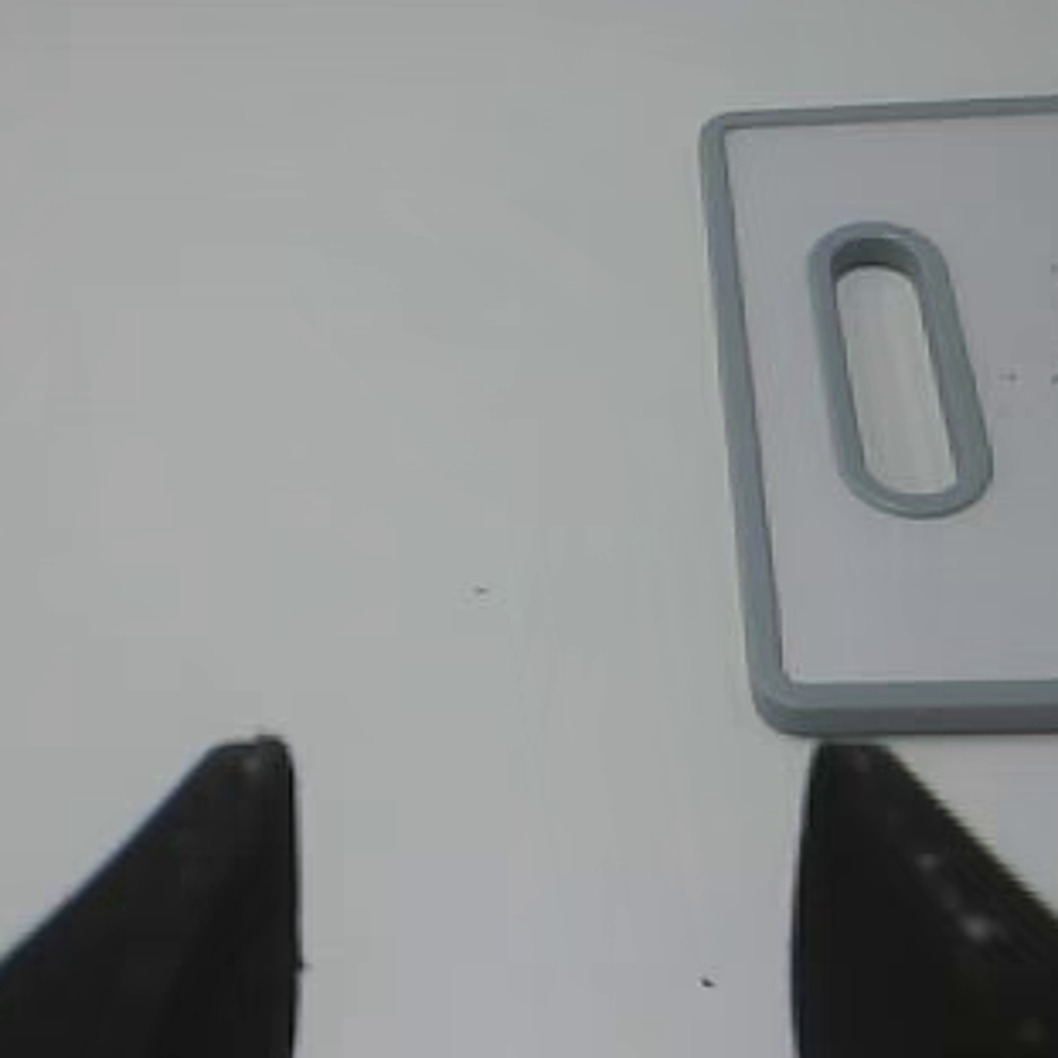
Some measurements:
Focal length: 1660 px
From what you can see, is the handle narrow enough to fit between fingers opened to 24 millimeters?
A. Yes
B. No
B
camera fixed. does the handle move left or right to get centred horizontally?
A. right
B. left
B
